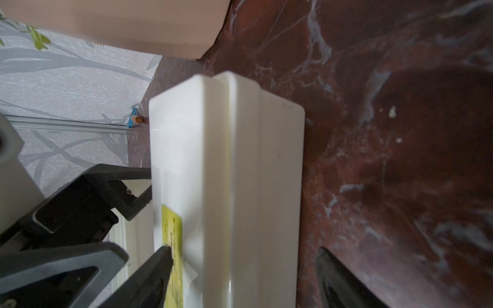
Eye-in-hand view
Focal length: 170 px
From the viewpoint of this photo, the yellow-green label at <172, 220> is 10.7 cm away.
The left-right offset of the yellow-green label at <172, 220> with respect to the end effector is 4.3 cm to the left.
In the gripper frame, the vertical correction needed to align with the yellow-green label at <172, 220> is 0.6 cm up.
